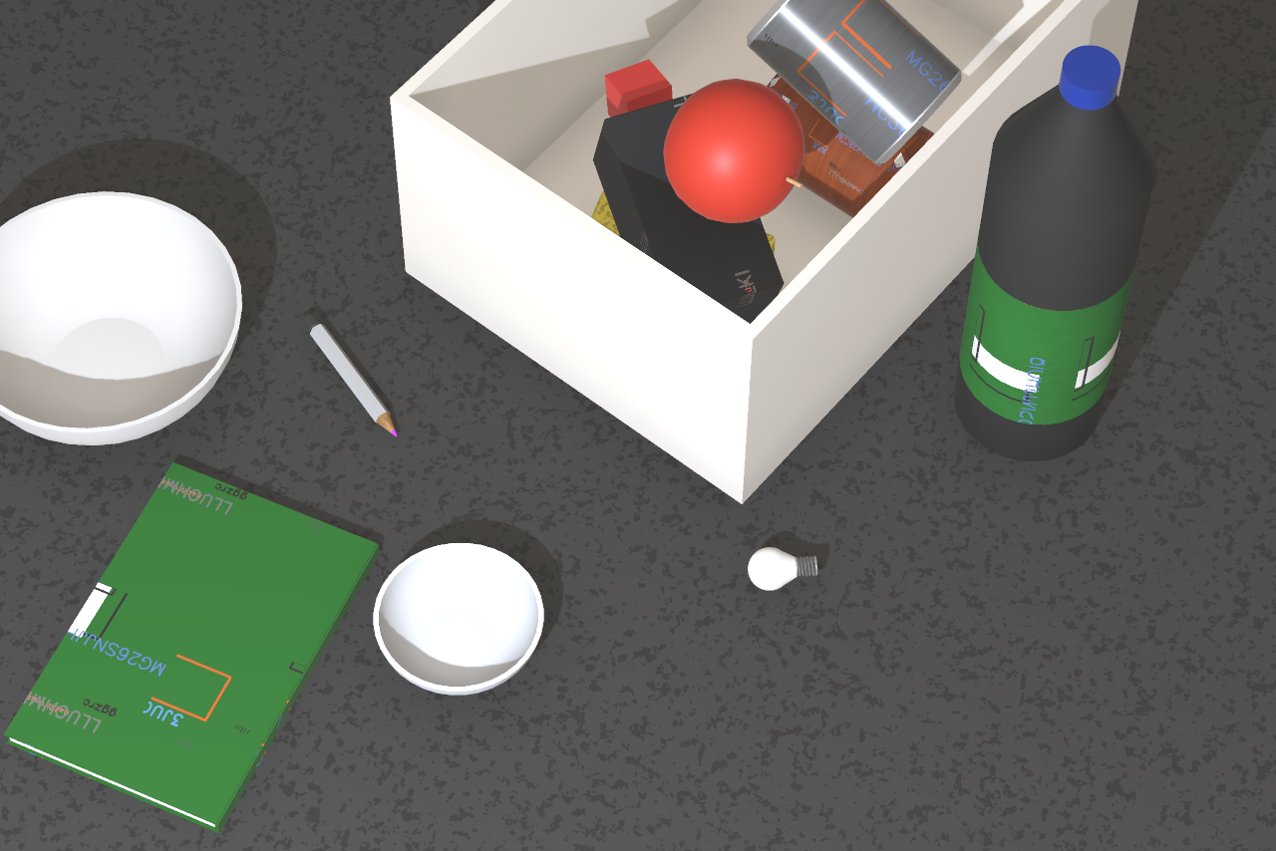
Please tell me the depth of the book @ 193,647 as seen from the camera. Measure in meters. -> 1.86
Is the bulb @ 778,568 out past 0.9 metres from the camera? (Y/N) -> Y
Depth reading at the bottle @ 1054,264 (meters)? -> 1.78
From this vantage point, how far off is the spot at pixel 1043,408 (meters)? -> 1.90
